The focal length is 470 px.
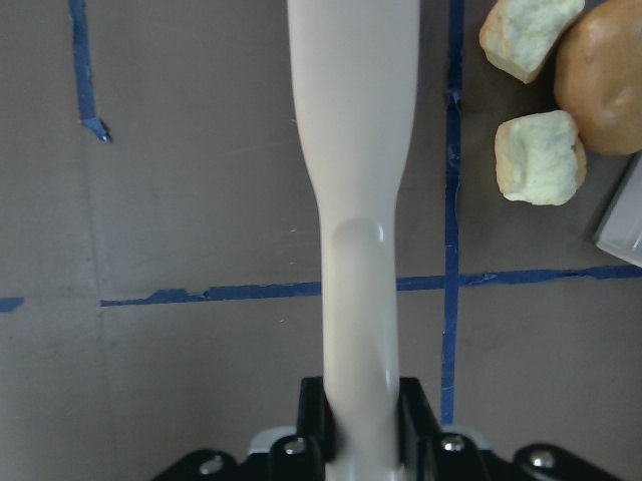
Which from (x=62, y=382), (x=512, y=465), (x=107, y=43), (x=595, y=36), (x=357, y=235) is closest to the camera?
(x=512, y=465)

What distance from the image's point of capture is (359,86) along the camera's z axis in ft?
0.424

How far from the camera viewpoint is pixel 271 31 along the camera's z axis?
0.299m

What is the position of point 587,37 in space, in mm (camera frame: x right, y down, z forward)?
(153, -119, 269)

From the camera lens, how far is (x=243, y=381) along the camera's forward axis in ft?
1.125

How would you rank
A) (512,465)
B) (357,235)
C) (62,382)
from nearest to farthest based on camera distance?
(512,465)
(357,235)
(62,382)

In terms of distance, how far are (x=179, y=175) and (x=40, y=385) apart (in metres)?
0.183

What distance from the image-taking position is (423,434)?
12.1cm

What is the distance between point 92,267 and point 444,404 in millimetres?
276

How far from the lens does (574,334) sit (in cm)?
35.3

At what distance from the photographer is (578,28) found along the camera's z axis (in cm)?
27.4

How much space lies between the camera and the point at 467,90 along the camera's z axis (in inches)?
12.34

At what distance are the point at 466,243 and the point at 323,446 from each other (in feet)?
0.794

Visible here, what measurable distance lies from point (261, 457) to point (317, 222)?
0.717ft

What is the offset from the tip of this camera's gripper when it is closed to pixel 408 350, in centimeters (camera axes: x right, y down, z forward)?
(5.1, 2.3, 18.6)

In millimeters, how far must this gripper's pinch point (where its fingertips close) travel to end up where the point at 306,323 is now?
179

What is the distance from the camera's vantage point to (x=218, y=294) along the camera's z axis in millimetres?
329

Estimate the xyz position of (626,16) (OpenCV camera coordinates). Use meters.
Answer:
(0.171, -0.128, 0.261)

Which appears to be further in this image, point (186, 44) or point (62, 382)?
point (62, 382)

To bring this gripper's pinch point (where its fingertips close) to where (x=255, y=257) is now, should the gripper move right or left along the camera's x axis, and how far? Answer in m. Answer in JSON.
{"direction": "left", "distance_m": 0.060}

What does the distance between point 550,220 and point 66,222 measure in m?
0.337

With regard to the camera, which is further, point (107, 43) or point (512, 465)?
point (107, 43)

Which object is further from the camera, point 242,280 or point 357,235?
point 242,280

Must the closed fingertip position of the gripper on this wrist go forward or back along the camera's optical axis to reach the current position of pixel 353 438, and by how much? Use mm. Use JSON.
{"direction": "back", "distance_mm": 24}

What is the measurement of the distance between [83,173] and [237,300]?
0.435ft

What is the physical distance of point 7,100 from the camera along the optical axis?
297mm

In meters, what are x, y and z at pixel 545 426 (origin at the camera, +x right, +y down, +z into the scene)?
(0.175, 0.145, 0.366)
